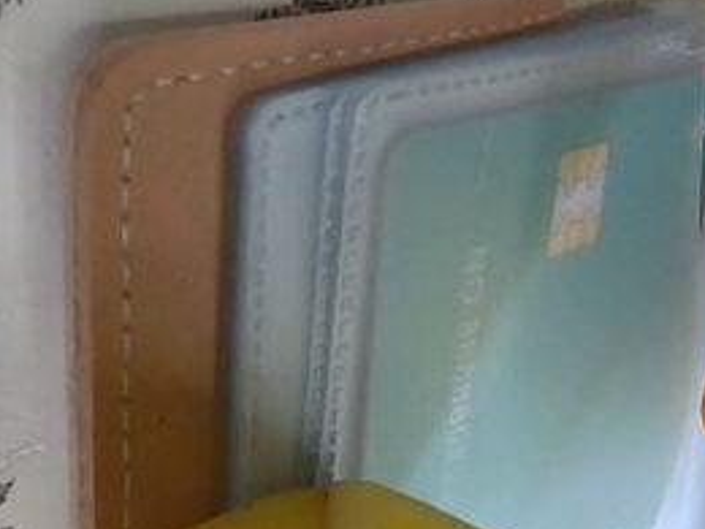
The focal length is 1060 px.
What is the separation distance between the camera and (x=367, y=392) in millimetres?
96

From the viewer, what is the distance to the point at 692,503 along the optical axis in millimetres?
161

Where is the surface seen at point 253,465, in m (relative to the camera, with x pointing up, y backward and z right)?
(-0.017, -0.091, -0.008)

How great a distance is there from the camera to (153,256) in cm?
7.9

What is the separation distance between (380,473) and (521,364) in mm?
21

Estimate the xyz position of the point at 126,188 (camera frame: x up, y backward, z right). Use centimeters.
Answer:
(0.6, -7.6, -1.6)

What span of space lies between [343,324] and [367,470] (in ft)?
0.05

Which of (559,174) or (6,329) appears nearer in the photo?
(6,329)

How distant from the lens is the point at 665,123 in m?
0.12

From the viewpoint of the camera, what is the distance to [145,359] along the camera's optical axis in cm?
8.2

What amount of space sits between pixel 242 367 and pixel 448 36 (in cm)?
3.6

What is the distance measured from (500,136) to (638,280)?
37 mm

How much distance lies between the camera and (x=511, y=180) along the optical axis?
0.331 ft

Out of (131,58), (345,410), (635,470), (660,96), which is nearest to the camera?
(131,58)

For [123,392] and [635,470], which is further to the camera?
[635,470]

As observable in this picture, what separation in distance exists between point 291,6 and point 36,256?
29mm

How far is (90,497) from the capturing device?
85 millimetres

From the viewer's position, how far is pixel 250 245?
83mm

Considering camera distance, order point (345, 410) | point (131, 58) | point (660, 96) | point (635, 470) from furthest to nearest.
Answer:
point (635, 470) → point (660, 96) → point (345, 410) → point (131, 58)

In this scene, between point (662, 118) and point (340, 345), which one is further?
point (662, 118)

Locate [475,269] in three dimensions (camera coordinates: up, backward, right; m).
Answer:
(0.000, -0.101, 0.012)

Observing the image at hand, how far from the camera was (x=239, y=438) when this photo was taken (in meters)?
0.09
